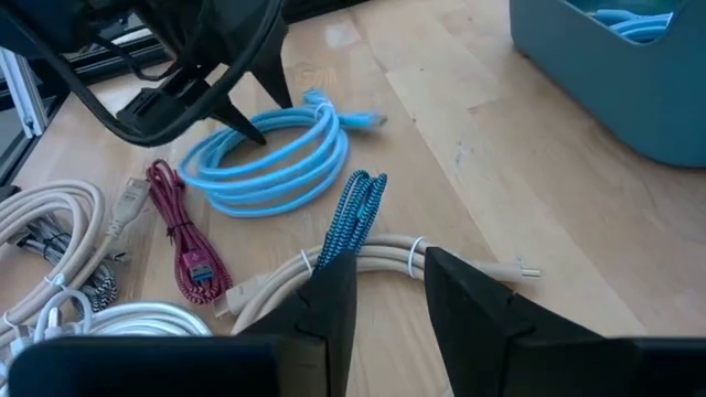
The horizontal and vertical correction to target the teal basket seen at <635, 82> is 158 millimeters right and 48 millimeters up.
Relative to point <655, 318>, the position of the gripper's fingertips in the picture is higher.
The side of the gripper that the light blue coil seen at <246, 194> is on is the left.
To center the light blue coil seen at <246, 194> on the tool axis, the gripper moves 94 millimeters left and 36 millimeters down.
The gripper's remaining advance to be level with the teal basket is 128 millimeters.
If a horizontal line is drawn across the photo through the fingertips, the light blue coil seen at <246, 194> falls above it.
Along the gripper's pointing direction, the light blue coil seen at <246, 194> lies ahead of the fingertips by 161 millimeters.
